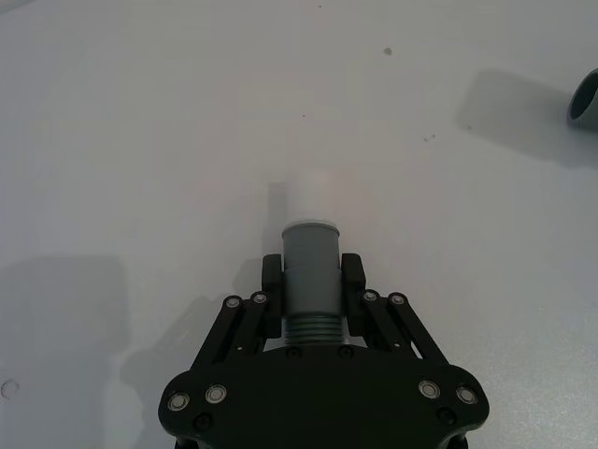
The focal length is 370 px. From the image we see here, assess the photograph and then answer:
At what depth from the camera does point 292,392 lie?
98mm

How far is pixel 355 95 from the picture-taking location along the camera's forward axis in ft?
0.716

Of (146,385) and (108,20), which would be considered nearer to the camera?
(146,385)

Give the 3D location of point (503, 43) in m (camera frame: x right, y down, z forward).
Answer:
(0.130, -0.116, 0.231)

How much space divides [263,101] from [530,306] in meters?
0.178

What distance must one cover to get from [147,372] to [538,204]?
20.7 centimetres

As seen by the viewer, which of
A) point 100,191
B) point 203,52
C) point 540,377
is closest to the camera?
point 540,377

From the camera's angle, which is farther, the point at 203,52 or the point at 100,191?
the point at 203,52

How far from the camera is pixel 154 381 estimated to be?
0.519 feet

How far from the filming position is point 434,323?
0.167m

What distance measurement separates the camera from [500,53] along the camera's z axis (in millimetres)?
228

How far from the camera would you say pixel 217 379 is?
0.103 metres

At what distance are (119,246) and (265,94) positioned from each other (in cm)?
12.0

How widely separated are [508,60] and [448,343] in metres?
0.179

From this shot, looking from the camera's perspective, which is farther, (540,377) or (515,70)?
(515,70)

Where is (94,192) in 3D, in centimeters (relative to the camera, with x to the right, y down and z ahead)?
(-10.8, -1.8, 19.5)

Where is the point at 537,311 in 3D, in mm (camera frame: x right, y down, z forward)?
(111, 39, 169)

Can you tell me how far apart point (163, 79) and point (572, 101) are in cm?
24.3

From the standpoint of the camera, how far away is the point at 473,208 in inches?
7.43

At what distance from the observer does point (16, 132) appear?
0.686 ft

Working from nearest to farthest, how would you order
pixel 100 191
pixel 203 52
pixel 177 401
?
pixel 177 401
pixel 100 191
pixel 203 52

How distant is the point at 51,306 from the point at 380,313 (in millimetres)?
149

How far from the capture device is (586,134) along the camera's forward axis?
20.3cm
